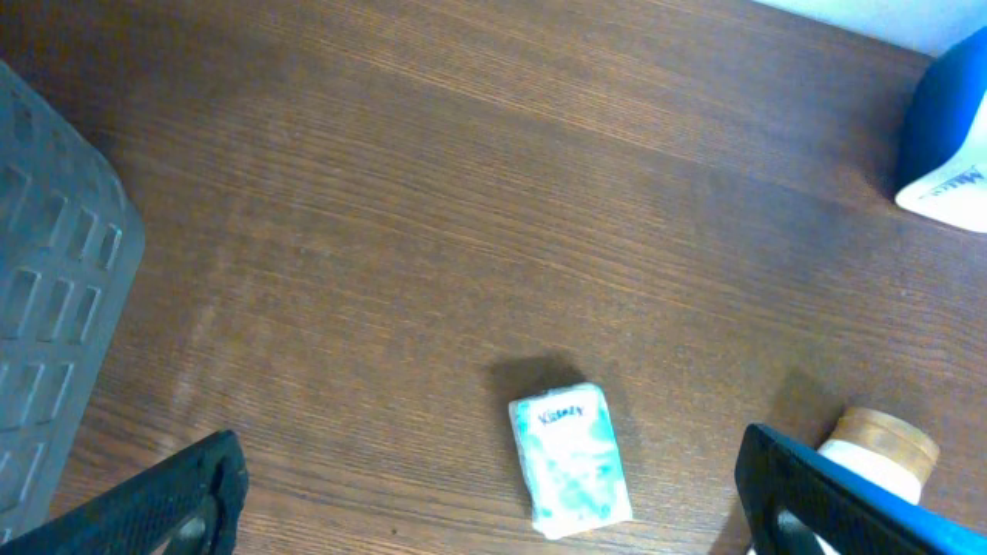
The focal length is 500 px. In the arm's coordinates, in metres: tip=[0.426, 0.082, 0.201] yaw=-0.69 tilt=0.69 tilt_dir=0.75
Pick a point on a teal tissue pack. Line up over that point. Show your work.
Teal tissue pack: pixel (560, 418)
Going straight down, the gripper lands at: (453, 412)
Gap right in the picture: about 0.060 m
Gap up in the picture: about -0.001 m
Picture right, in the arm's axes = (cos(yaw), sin(yaw)) = (cos(-0.69), sin(-0.69)) = (0.771, -0.637)
Picture up, in the arm's axes = (-sin(yaw), cos(yaw)) = (0.637, 0.771)
Move = gap right * picture right + gap up * picture up = 0.060 * (0.771, -0.637) + (-0.001) * (0.637, 0.771) = (0.046, -0.039) m
Target = tip + move = (0.426, 0.082) + (0.046, -0.039) = (0.472, 0.043) m
Length of the move = sqrt(0.046^2 + (-0.039)^2) = 0.060 m
Lined up before moving (within 0.02 m)? 0.060 >= 0.02, so no
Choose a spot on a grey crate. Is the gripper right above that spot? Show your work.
Grey crate: pixel (70, 221)
Going straight down, the gripper lands at: (453, 412)
Gap right in the picture: about -0.170 m
Gap up in the picture: about 0.080 m
Picture right, in the arm's axes = (cos(yaw), sin(yaw)) = (cos(-0.69), sin(-0.69)) = (0.771, -0.637)
Picture up, in the arm's axes = (-sin(yaw), cos(yaw)) = (0.637, 0.771)
Move = gap right * picture right + gap up * picture up = -0.170 * (0.771, -0.637) + 0.080 * (0.637, 0.771) = (-0.080, 0.170) m
Target = tip + move = (0.426, 0.082) + (-0.080, 0.170) = (0.346, 0.252) m
Length of the move = sqrt((-0.080)^2 + 0.170^2) = 0.188 m
Lined up (within 0.02 m)? 0.188 >= 0.02, so no
